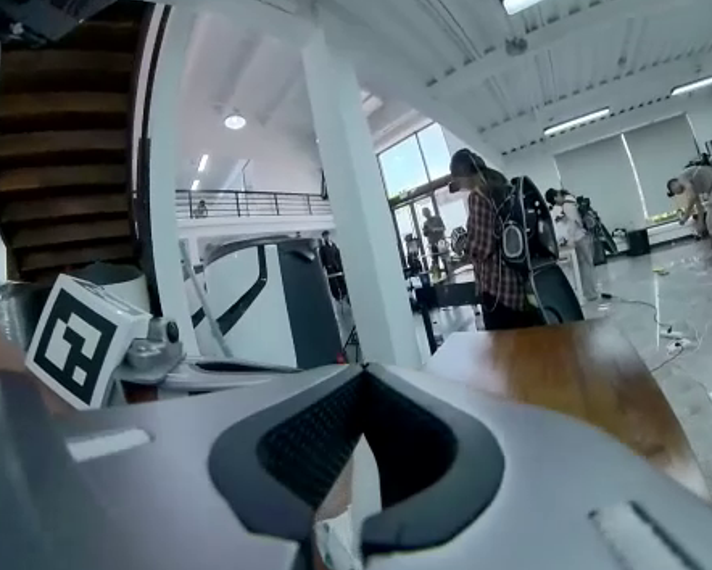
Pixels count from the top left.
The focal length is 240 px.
how far behind point (x=326, y=337), depth-wise, is point (x=234, y=111)?
Answer: 9 ft
Estimate how far from the lens point (x=538, y=70) is.
Answer: 6 ft
Which object has the greater depth, point (x=527, y=66) or point (x=145, y=292)?
Answer: point (x=527, y=66)
quick check: point (x=522, y=218) or point (x=437, y=303) closer to cam?
Answer: point (x=522, y=218)
Measure how far point (x=437, y=303) and point (x=538, y=70) are from each other.
Answer: 10 ft
